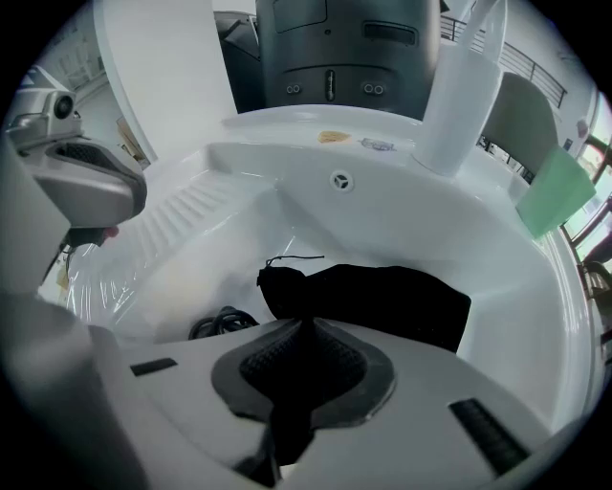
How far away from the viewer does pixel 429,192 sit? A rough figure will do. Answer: 0.11 metres.
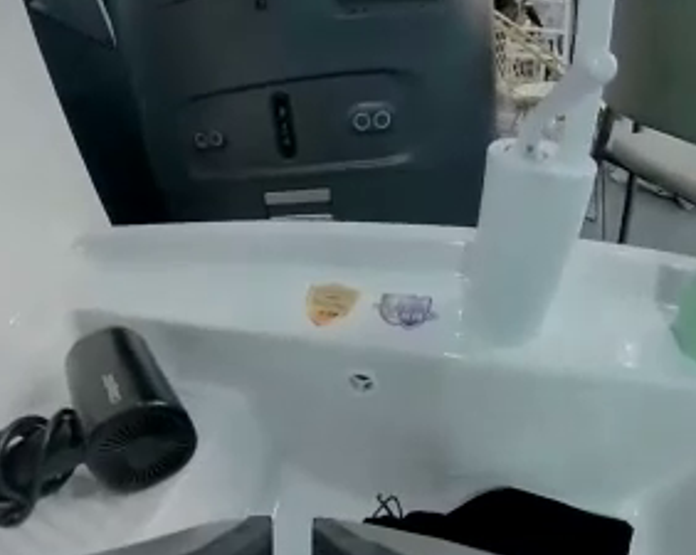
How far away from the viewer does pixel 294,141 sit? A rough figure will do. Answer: 0.50 metres.
